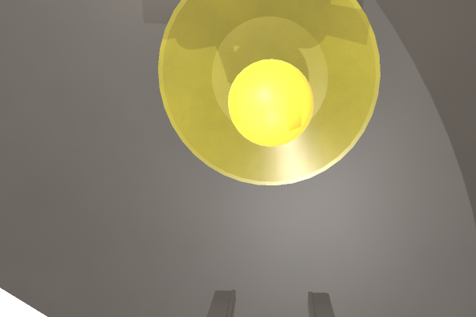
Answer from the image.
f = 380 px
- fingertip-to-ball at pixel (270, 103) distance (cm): 11.7
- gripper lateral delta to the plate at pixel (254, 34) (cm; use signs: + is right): -1.4
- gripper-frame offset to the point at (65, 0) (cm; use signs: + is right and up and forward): -14.5, 12.3, 16.2
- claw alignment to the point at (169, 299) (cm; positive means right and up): -9.7, -12.7
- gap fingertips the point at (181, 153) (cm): 17.8
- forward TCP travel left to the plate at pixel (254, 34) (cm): 15.5
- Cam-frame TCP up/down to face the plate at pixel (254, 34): up
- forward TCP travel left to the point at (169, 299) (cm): 16.2
